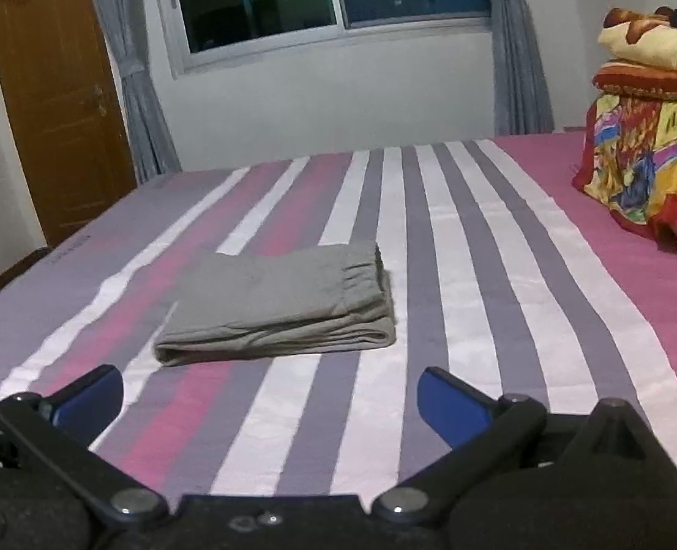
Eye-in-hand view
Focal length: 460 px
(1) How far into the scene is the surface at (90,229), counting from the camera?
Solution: 1109 mm from the camera.
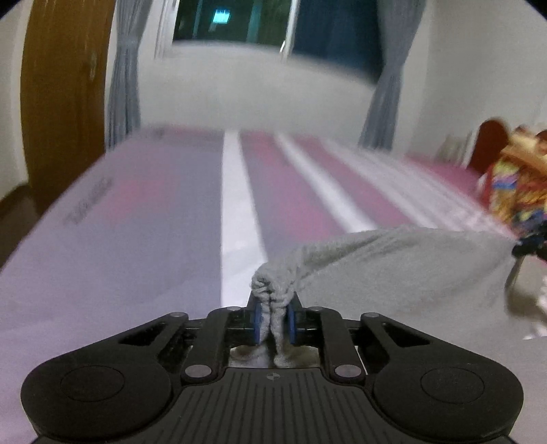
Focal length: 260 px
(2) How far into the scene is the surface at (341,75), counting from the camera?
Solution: 1510 mm from the camera.
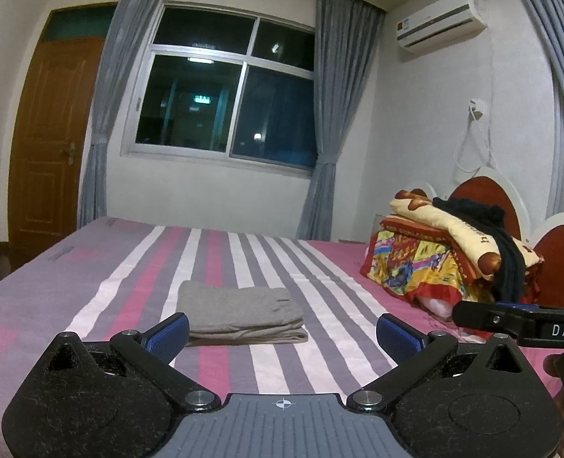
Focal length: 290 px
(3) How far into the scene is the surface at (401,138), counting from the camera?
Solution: 1958 mm from the camera.
